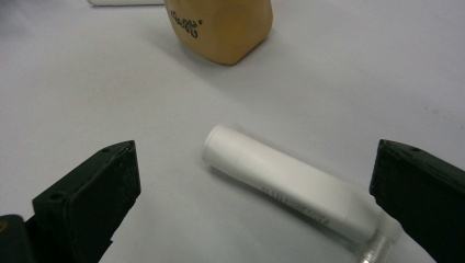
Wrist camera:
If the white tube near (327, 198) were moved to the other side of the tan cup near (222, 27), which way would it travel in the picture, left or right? left
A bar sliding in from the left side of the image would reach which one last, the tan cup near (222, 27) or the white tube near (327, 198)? the white tube
